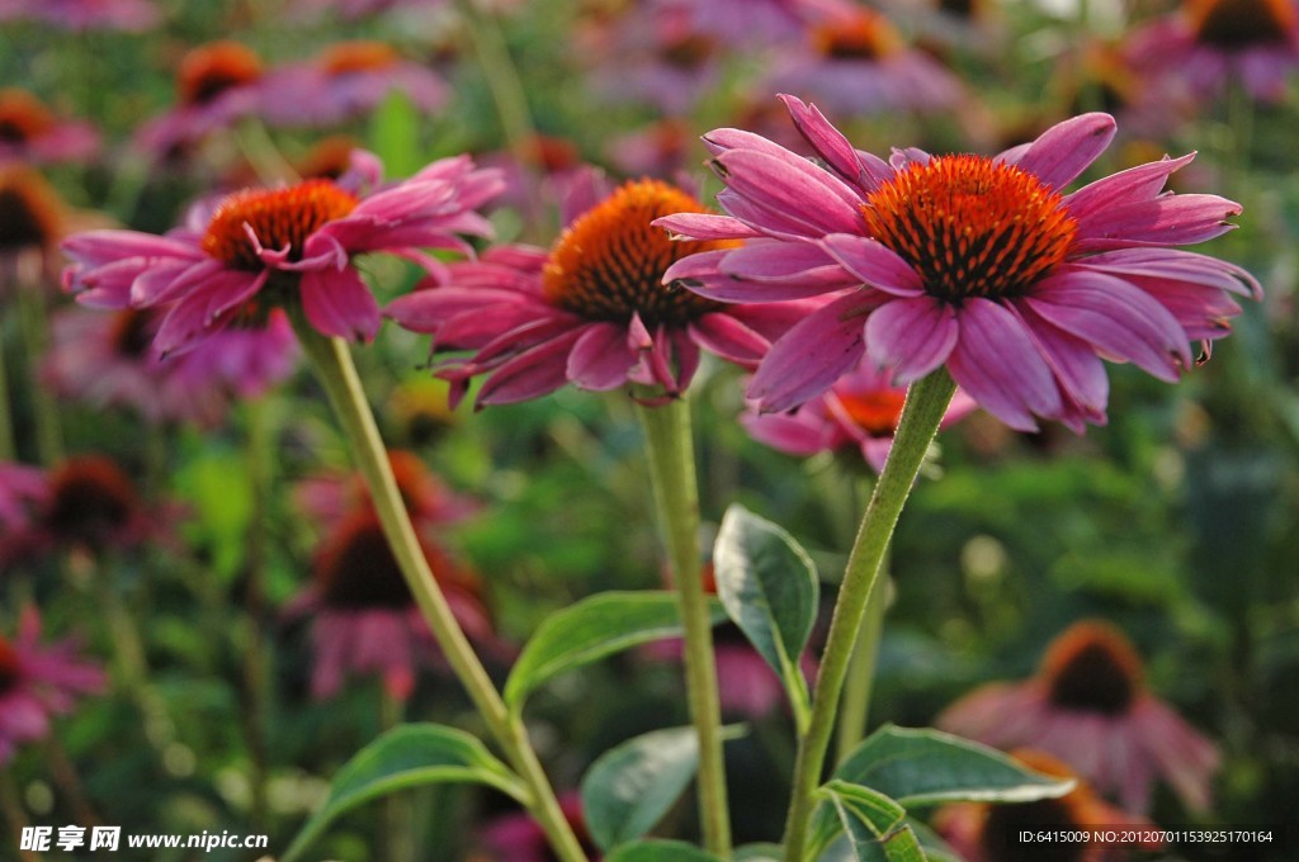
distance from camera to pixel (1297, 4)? 90.9 centimeters
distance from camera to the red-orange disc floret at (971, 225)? 34.2 centimeters
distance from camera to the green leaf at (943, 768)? 36.9 centimeters
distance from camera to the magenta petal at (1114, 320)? 32.2 centimeters
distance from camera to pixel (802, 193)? 34.1 centimeters
